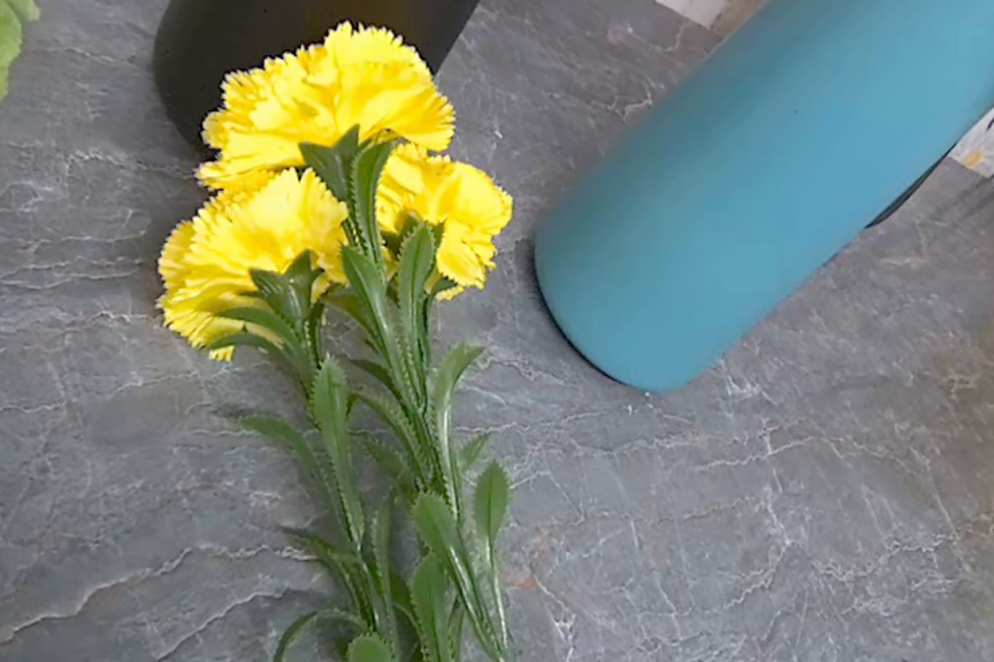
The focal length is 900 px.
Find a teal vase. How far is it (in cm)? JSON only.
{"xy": [863, 73], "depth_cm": 29.1}
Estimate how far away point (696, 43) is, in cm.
64.2
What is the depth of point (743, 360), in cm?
46.3
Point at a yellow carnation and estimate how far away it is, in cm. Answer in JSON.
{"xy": [352, 83], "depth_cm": 25.9}
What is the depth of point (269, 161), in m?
0.261
